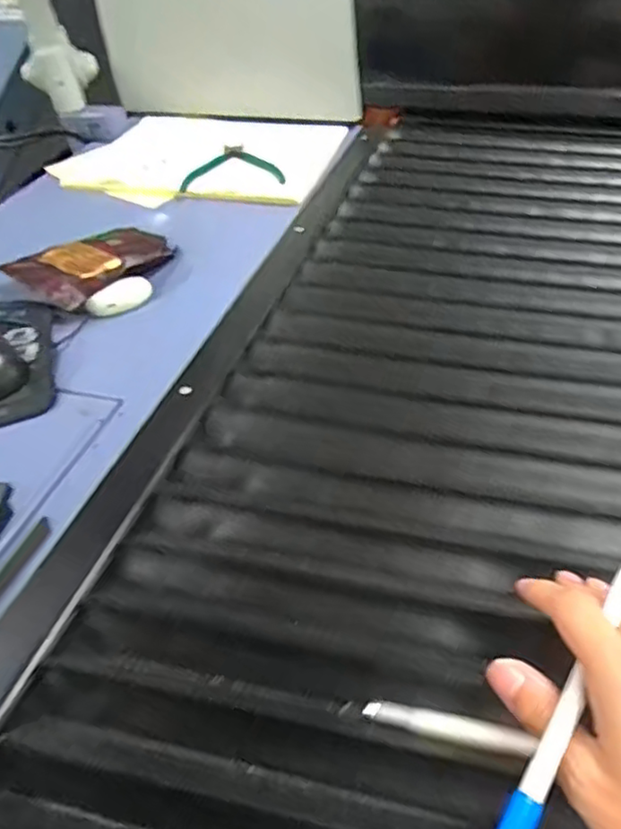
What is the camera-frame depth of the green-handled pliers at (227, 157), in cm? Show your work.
Opposite edges: (177, 189), (285, 179)
Actual span across the line of sight ~ 14.0 cm
Span in pixels = sqrt((285 - 177)**2 + (189 - 179)**2) = 108 px
Focal length ~ 650 px
Depth = focal length * actual span / span in pixels = 650 * 14.0 / 108 = 84.3 cm
